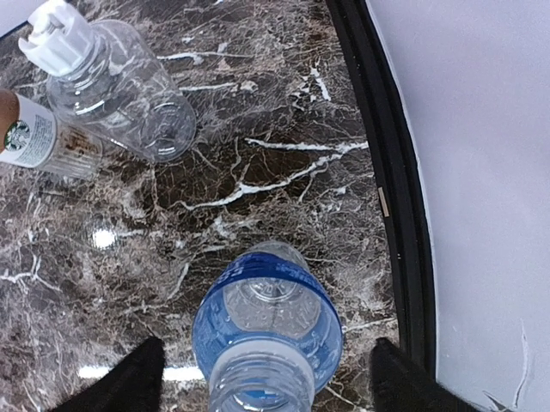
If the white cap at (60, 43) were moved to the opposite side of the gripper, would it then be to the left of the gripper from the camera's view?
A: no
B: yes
A: no
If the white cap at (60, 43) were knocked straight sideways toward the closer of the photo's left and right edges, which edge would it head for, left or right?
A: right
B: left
B: left
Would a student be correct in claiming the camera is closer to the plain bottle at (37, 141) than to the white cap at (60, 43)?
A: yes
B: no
B: no
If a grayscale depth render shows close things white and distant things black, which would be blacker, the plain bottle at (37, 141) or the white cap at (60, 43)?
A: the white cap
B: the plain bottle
B: the plain bottle
